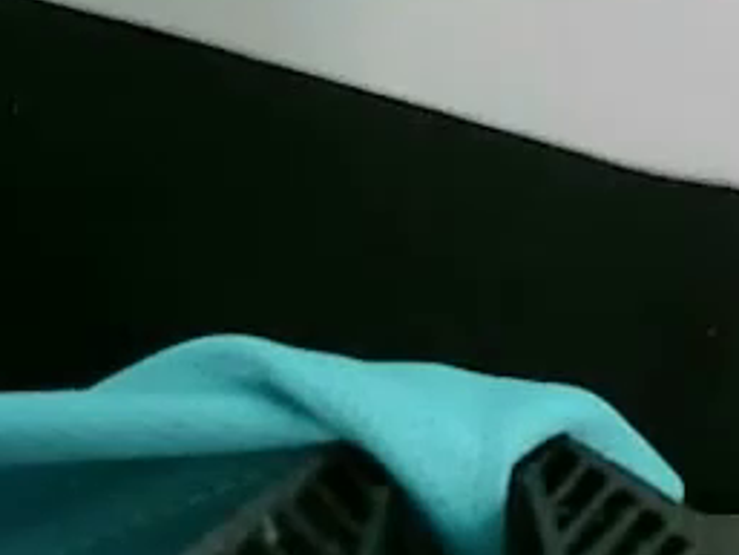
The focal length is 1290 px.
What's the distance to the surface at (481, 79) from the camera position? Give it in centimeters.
41.2
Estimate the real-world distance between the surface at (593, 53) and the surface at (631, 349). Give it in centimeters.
9.7
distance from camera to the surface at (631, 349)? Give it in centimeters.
38.1
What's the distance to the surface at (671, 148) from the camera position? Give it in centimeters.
41.7
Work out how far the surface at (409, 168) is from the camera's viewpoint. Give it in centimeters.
40.2
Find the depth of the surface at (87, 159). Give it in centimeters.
38.8
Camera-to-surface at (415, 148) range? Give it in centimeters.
40.6
